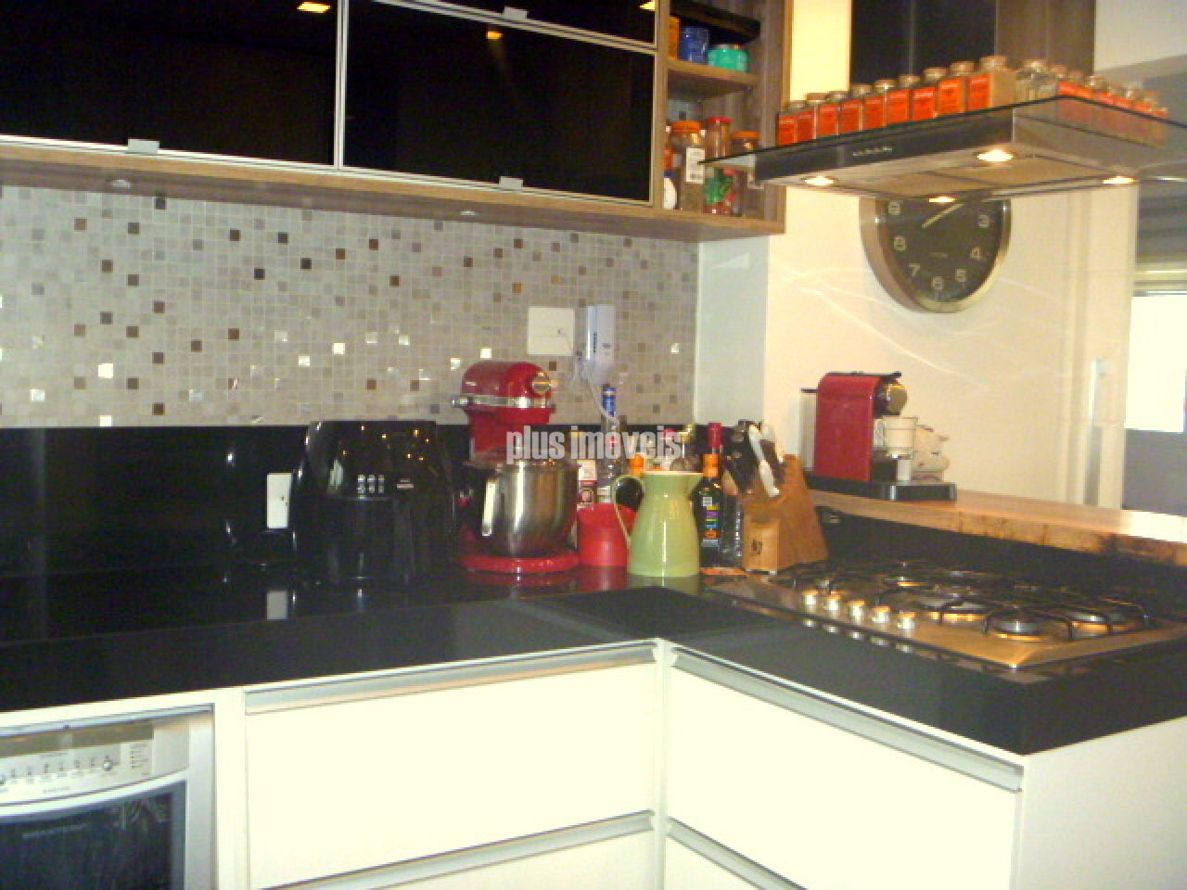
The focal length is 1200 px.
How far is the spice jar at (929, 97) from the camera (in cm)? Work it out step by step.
Edges: (931, 68), (920, 121)
Actual size ≈ 8.4 cm
Apparent size = sqrt((931 - 920)^2 + (121 - 68)^2) = 54 px
Depth = focal length * actual size / apparent size = 1200 * 8.4 / 54 = 186.7 cm
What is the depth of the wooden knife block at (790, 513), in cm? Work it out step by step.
Edges: (785, 456), (785, 570)
Actual size ≈ 24.4 cm
Apparent size = 570 - 456 = 114 px
Depth = focal length * actual size / apparent size = 1200 * 24.4 / 114 = 256.8 cm
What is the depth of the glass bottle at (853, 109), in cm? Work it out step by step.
Edges: (857, 85), (849, 133)
Actual size ≈ 8.1 cm
Apparent size = sqrt((857 - 849)^2 + (133 - 85)^2) = 49 px
Depth = focal length * actual size / apparent size = 1200 * 8.1 / 49 = 198.4 cm
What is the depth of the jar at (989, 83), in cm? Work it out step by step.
Edges: (991, 56), (991, 108)
Actual size ≈ 8.3 cm
Apparent size = 108 - 56 = 52 px
Depth = focal length * actual size / apparent size = 1200 * 8.3 / 52 = 191.5 cm
